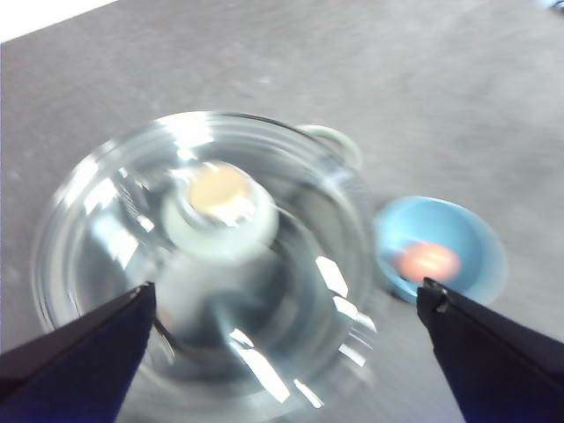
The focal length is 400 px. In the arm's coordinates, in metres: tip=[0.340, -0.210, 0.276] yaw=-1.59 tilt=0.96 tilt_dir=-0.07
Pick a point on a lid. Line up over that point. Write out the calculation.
Lid: pixel (227, 209)
Spot straight below the gripper: (270, 416)
Gap right in the image ~ -0.032 m
Gap up in the image ~ 0.084 m
Image right, in the arm's axes = (cos(yaw), sin(yaw)) = (cos(-1.59), sin(-1.59)) = (-0.019, -1.000)
Image up, in the arm's axes = (-sin(yaw), cos(yaw)) = (1.000, -0.019)
Move = gap right * image right + gap up * image up = -0.032 * (-0.019, -1.000) + 0.084 * (1.000, -0.019) = (0.085, 0.030) m
Target = tip + move = (0.340, -0.210) + (0.085, 0.030) = (0.425, -0.180) m
Distance to move = sqrt(0.085**2 + 0.030**2) = 0.090 m
Lined up before the move (within 0.02 m)? 0.090 >= 0.02, so no
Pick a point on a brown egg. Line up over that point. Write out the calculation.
Brown egg: pixel (432, 260)
Spot straight below the gripper: (270, 416)
Gap right in the image ~ 0.157 m
Gap up in the image ~ 0.134 m
Image right, in the arm's axes = (cos(yaw), sin(yaw)) = (cos(-1.59), sin(-1.59)) = (-0.019, -1.000)
Image up, in the arm's axes = (-sin(yaw), cos(yaw)) = (1.000, -0.019)
Move = gap right * image right + gap up * image up = 0.157 * (-0.019, -1.000) + 0.134 * (1.000, -0.019) = (0.131, -0.160) m
Target = tip + move = (0.340, -0.210) + (0.131, -0.160) = (0.471, -0.370) m
Distance to move = sqrt(0.131**2 + (-0.160)**2) = 0.207 m
Lined up before the move (within 0.02 m)? 0.207 >= 0.02, so no
